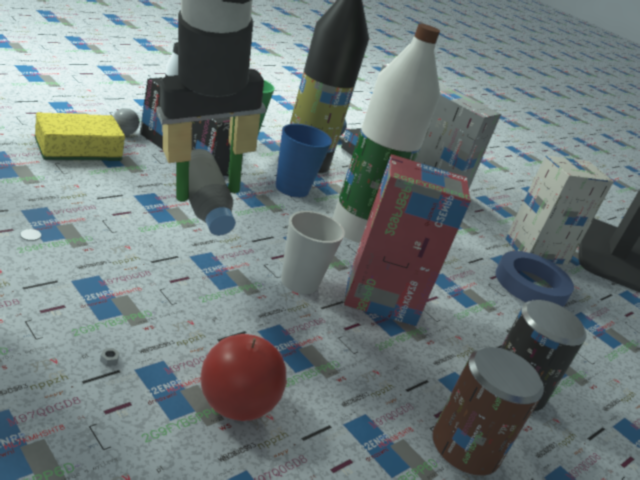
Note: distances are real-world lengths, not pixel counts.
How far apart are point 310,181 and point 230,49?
456 mm

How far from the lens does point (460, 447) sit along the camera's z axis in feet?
2.152

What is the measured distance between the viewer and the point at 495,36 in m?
2.586

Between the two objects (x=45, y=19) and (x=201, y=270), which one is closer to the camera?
(x=201, y=270)

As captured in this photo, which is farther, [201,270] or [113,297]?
[201,270]

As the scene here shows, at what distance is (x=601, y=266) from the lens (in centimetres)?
112.3

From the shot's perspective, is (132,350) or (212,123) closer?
(132,350)

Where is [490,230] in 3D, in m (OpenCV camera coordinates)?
(0.288, -0.016, 1.149)

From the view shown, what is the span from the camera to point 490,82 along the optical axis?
198.3cm

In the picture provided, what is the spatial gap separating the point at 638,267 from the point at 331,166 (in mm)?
552

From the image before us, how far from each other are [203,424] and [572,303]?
0.620m

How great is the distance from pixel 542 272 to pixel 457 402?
46.3 centimetres

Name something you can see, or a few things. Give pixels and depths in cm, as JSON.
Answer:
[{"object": "cup", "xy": [309, 252], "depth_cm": 81.0}]

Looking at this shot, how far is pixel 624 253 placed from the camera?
116.5 centimetres

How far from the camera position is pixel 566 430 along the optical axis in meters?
0.766

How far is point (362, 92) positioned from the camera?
1.589 m

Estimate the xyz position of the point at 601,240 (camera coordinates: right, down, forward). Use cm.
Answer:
(50.2, 0.1, 121.2)

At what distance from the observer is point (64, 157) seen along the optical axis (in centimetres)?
96.7
